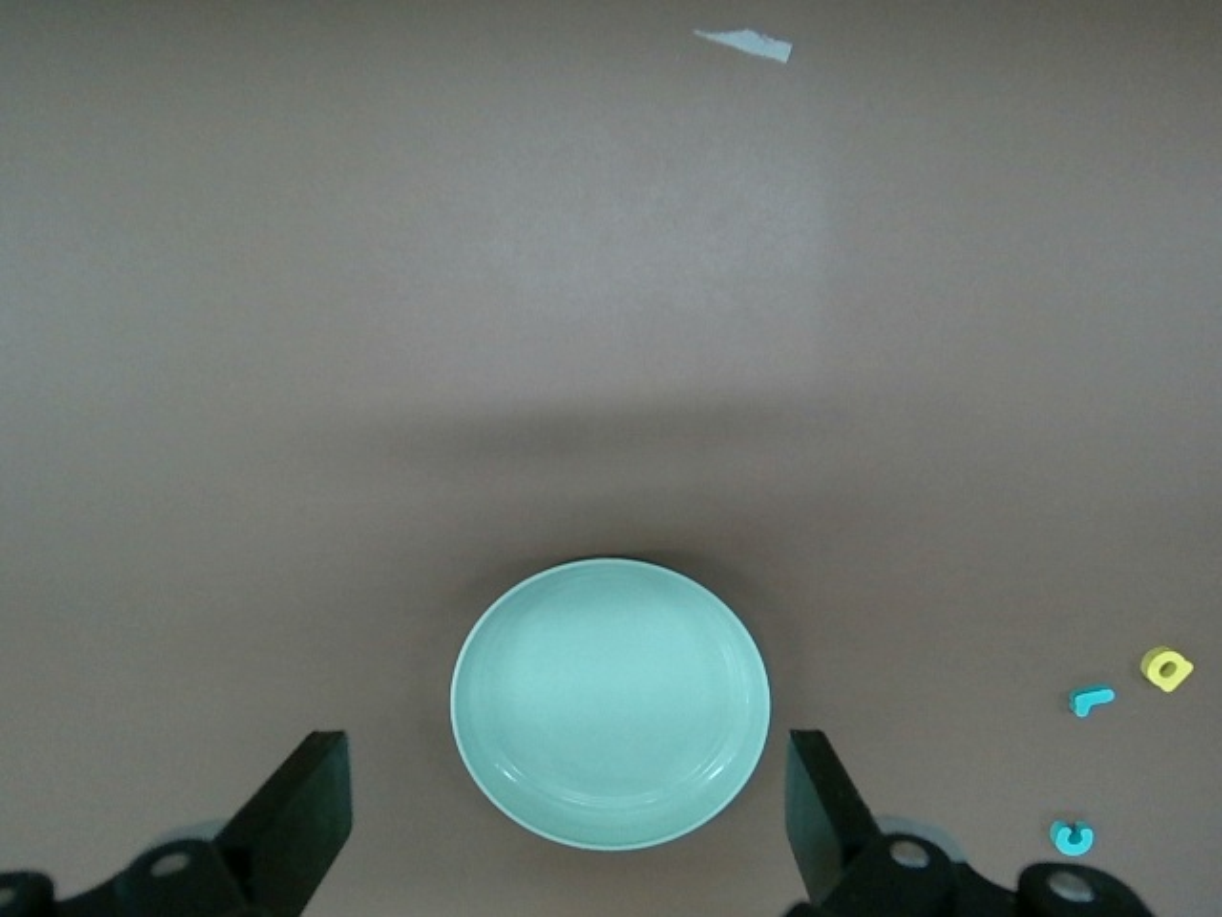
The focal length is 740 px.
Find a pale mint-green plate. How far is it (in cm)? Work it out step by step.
Pixel: (608, 692)
Endpoints: (451, 703), (768, 703)
Size in the image = 768 - 451 = 317 px
Actual size ≈ 19.7 cm
Distance from the camera = focal length × actual size / size in the image = 740 × 19.7 / 317 = 46.0 cm
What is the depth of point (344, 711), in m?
0.489
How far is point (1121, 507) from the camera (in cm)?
45.5
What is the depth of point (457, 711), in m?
0.456
